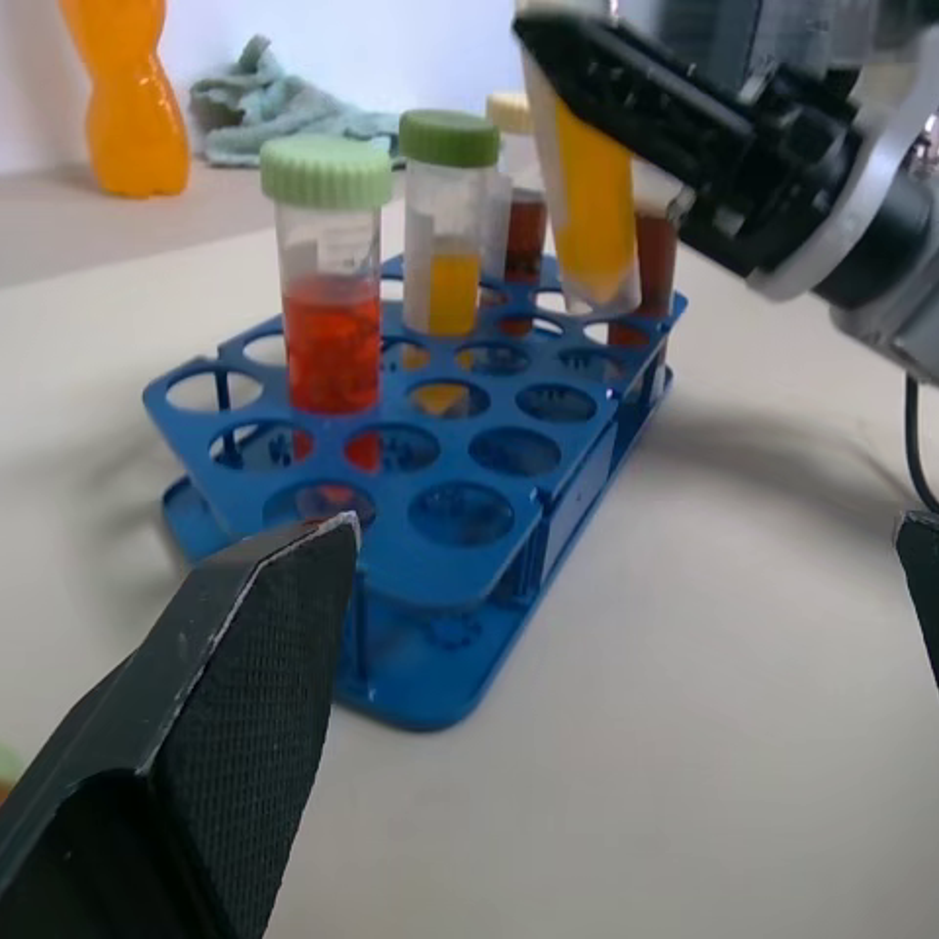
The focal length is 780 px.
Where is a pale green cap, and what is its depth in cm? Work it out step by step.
Location: (310, 171)
Opposite edges: (261, 173), (390, 173)
Apparent size = 390 - 261 = 129 px
Physical size ≈ 3.3 cm
Distance from the camera = focal length · physical size / apparent size = 780 · 3.3 / 129 = 20.0 cm
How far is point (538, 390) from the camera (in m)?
0.27
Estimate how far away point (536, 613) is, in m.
0.24
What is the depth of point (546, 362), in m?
0.28
